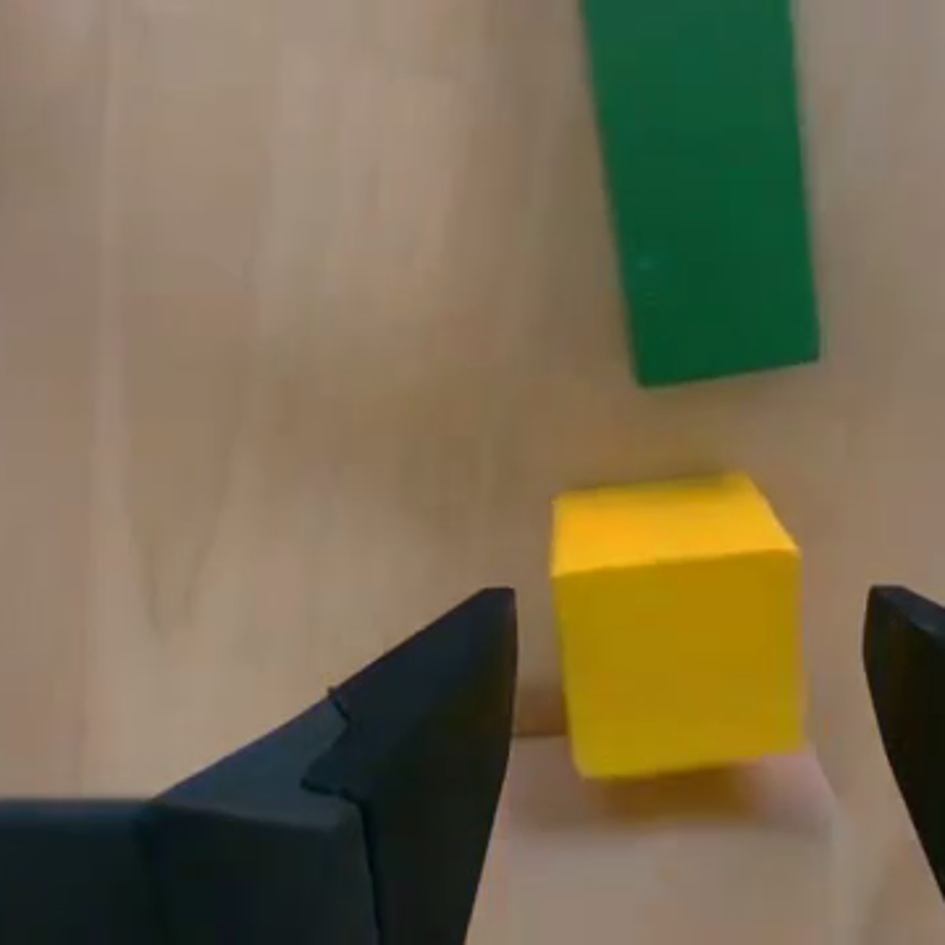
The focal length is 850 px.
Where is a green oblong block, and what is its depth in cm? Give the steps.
Position in the image: (702, 182)
Endpoints: (608, 195), (804, 176)
Apparent span = √((804 - 608)² + (195 - 176)²) = 197 px
Actual span ≈ 2.3 cm
Distance = focal length · actual span / apparent span = 850 · 2.3 / 197 = 9.9 cm
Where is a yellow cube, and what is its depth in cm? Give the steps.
Position in the image: (670, 626)
Endpoints: (559, 638), (799, 614)
Apparent span = √((799 - 559)² + (638 - 614)²) = 241 px
Actual span ≈ 2.7 cm
Distance = focal length · actual span / apparent span = 850 · 2.7 / 241 = 9.5 cm
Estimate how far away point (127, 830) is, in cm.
3.5
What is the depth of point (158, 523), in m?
0.113
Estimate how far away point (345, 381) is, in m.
0.111
